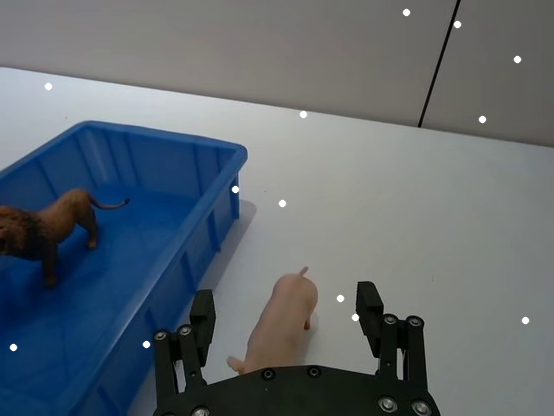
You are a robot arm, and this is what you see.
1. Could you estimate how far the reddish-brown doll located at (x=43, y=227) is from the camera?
The z-distance from the camera to the reddish-brown doll located at (x=43, y=227) is 25.4 cm.
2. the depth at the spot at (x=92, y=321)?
The depth of the spot at (x=92, y=321) is 25.9 cm.
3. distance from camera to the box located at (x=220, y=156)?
The camera sees the box located at (x=220, y=156) at a depth of 32.0 cm.
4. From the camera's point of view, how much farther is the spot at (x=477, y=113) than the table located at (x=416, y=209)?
The difference in camera distance, the spot at (x=477, y=113) minus the table located at (x=416, y=209), is 10.5 cm.
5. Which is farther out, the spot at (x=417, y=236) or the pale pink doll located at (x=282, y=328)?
For the spot at (x=417, y=236) versus the pale pink doll located at (x=282, y=328), the deeper object is the spot at (x=417, y=236).
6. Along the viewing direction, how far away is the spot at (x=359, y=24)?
Relative to the camera, the spot at (x=359, y=24) sits at a depth of 44.7 cm.
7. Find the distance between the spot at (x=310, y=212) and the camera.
Judging by eye, the spot at (x=310, y=212) is 36.1 cm from the camera.
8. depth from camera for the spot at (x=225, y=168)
The spot at (x=225, y=168) has a depth from the camera of 28.7 cm.
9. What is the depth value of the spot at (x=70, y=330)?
Relative to the camera, the spot at (x=70, y=330) sits at a depth of 25.4 cm.
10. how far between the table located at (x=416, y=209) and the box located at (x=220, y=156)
A string stretched from the table located at (x=416, y=209) to the box located at (x=220, y=156) would measure 21.3 cm.
